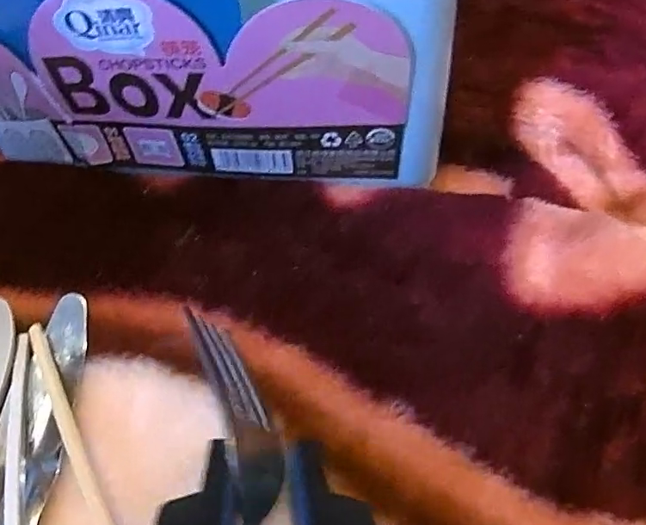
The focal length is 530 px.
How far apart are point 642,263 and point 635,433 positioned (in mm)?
55

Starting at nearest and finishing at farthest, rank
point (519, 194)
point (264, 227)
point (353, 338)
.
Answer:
1. point (353, 338)
2. point (264, 227)
3. point (519, 194)

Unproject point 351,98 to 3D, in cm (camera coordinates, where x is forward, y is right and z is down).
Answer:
(14.5, 0.9, -4.7)

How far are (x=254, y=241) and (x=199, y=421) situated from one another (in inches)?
2.24

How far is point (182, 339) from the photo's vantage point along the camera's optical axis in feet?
0.455

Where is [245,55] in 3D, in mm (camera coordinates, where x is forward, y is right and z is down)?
(132, -19, -55)

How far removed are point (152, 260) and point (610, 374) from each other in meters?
0.137

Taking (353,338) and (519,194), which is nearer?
(353,338)

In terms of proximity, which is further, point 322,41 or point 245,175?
point 245,175

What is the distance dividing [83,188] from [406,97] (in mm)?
116

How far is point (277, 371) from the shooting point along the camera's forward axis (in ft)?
0.435

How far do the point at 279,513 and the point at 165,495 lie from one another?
1.11 inches

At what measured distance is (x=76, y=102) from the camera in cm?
15.4

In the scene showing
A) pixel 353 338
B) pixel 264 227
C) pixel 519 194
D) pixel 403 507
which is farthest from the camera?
pixel 519 194

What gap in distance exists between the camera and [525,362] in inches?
5.15

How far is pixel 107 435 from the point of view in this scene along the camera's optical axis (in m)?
0.123

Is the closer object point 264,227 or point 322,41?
point 322,41

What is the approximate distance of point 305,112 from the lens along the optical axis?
150 millimetres

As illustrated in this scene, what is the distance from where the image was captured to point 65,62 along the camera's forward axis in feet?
0.452

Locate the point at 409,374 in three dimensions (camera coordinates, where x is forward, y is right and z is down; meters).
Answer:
(0.130, 0.022, 0.028)

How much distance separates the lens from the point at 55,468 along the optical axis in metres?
0.116

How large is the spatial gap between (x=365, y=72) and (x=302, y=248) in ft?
0.177

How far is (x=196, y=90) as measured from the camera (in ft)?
0.471
